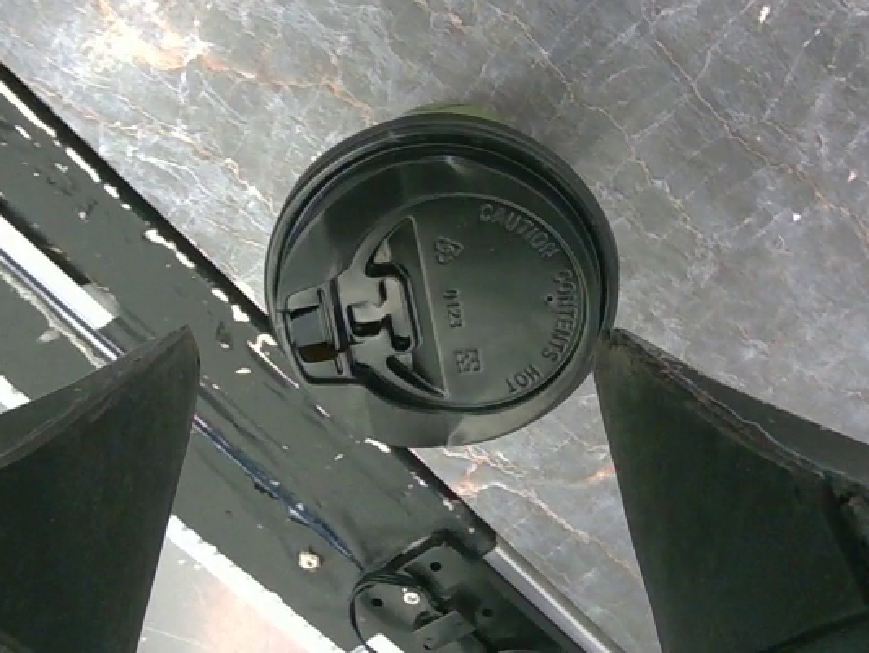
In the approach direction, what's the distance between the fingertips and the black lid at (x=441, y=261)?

2.6 cm

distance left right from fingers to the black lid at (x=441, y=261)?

Right: 1.1 cm

